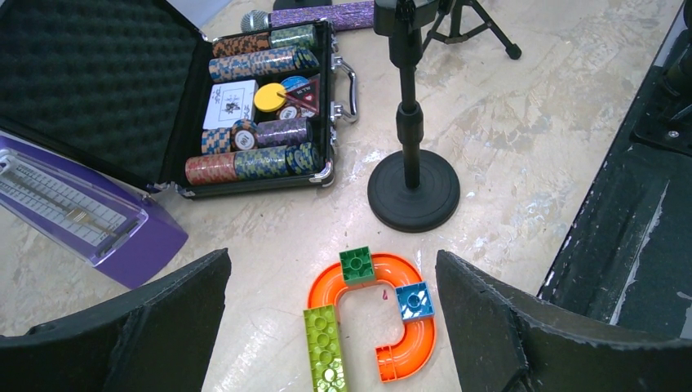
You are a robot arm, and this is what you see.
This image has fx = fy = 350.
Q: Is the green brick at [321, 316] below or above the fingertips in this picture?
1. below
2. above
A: 1. below
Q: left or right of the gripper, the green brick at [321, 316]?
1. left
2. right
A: 1. left
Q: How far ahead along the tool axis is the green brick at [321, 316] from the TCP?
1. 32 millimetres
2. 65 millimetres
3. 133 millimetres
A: 2. 65 millimetres
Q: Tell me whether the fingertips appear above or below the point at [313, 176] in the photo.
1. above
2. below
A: 2. below
